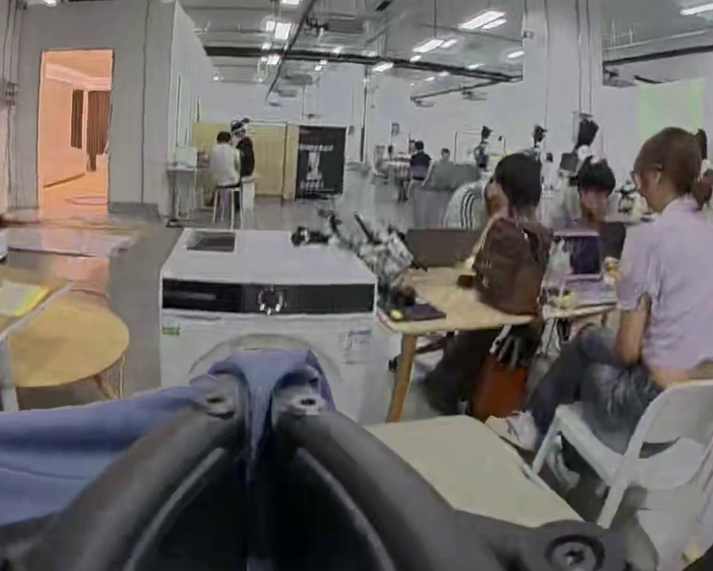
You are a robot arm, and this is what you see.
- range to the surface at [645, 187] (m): 1.13
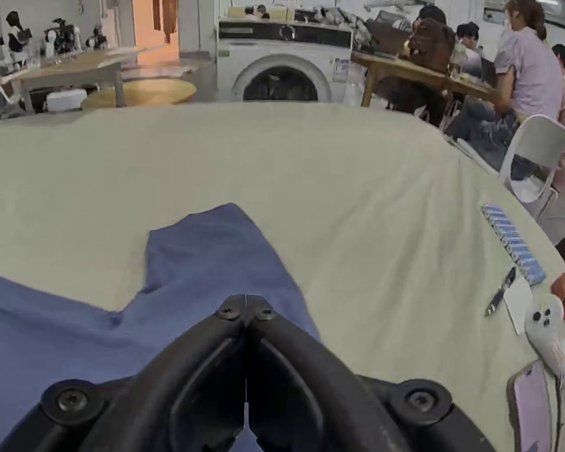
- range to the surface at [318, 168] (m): 0.46
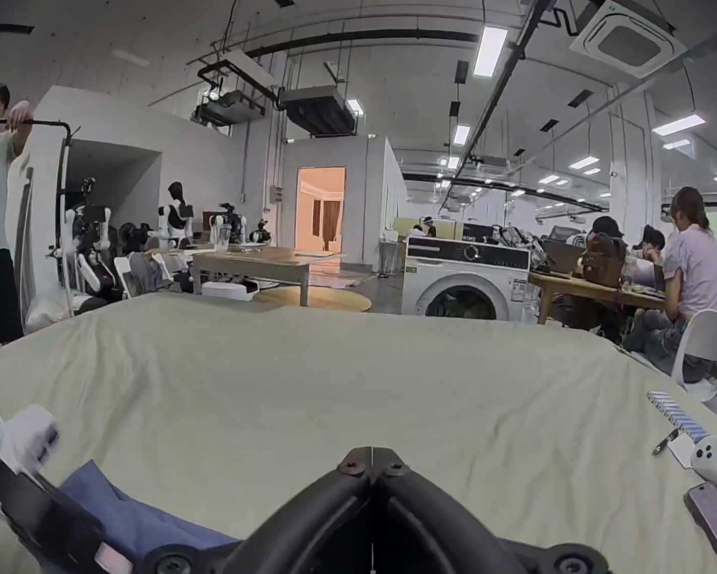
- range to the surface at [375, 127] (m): 7.58
